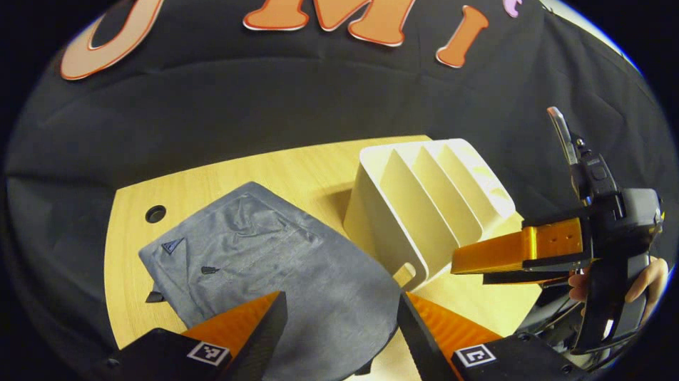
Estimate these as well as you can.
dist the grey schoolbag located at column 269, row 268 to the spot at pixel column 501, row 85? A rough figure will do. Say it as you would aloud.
one hundred eight centimetres
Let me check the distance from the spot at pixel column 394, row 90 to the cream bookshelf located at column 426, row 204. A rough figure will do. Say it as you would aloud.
forty-six centimetres
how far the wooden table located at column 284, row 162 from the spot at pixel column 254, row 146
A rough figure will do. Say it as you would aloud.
ten centimetres
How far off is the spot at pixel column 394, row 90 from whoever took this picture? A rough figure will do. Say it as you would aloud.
sixty-three centimetres
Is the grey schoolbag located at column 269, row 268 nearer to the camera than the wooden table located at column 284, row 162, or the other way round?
the grey schoolbag
